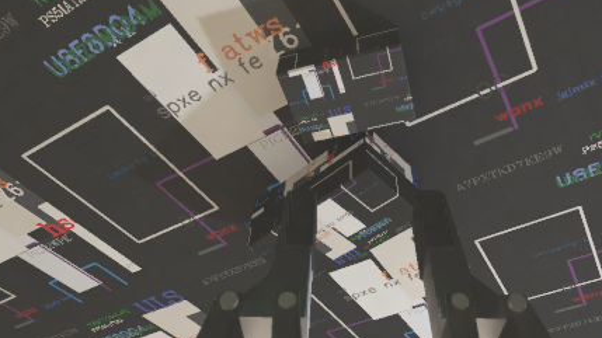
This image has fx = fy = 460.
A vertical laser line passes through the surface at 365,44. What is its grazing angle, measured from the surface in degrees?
around 0 deg

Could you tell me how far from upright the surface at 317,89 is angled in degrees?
around 90 deg

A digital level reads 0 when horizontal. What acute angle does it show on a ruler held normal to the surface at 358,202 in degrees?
around 90 deg

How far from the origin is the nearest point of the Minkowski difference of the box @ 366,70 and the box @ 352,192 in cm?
around 0.9 cm

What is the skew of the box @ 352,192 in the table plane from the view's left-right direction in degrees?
around 45 deg

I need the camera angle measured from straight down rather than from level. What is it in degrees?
around 42 deg

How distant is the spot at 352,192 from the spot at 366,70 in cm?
around 6.3 cm

